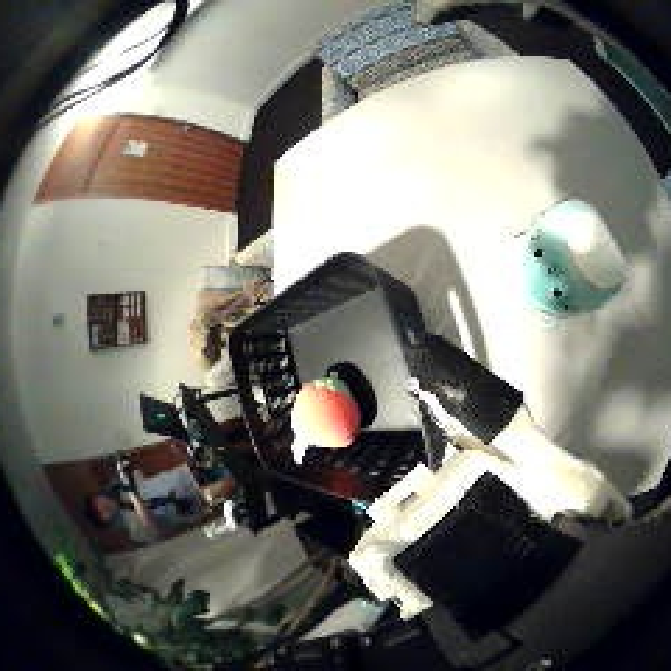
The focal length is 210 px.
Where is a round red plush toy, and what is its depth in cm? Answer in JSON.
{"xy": [325, 412], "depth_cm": 30.6}
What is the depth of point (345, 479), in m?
0.270
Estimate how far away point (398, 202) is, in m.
0.303
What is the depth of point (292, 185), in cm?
44.6
